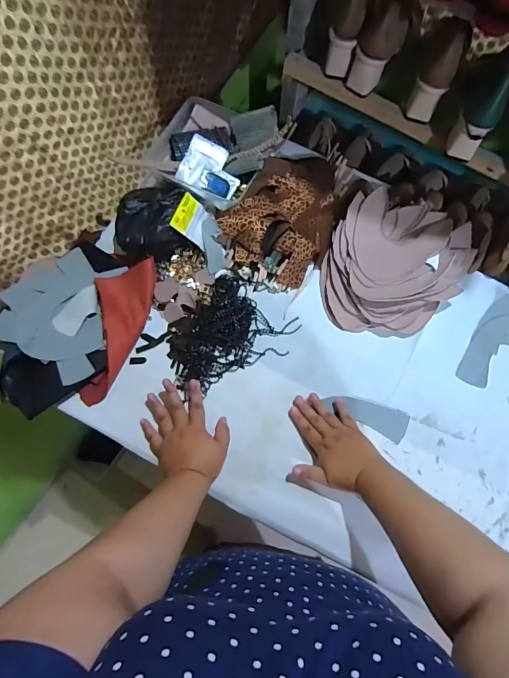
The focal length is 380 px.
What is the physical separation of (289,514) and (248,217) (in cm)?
49.9

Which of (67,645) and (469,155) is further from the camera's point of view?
(469,155)

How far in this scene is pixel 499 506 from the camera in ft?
1.98

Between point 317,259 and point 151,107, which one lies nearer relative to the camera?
point 317,259

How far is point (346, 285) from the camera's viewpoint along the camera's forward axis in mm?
691

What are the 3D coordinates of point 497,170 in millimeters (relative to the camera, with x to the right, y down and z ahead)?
(438, -302, 691)

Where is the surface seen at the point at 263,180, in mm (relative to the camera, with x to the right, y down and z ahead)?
(17, -284, 697)

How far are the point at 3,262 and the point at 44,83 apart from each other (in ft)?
0.95

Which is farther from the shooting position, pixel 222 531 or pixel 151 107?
pixel 222 531

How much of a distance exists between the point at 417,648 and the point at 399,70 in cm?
111.7

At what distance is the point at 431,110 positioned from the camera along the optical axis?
0.68 m

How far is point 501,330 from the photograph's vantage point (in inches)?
27.44

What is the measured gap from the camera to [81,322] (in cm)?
65.3

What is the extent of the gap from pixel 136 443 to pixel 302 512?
0.29 meters

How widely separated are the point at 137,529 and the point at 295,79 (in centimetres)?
81.3

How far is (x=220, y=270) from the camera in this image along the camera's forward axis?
703 mm

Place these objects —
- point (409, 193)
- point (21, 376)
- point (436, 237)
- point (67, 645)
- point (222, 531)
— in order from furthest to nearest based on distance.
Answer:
point (222, 531) > point (409, 193) > point (436, 237) > point (21, 376) > point (67, 645)

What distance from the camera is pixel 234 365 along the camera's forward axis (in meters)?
0.66

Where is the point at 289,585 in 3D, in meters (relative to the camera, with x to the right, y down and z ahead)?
(0.037, 0.257, 0.387)

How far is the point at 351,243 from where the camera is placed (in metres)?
0.70

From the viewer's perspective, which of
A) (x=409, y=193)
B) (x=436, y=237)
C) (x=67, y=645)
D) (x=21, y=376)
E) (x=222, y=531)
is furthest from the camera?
(x=222, y=531)

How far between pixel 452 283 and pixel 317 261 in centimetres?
24.3

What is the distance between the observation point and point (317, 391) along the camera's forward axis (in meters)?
0.65
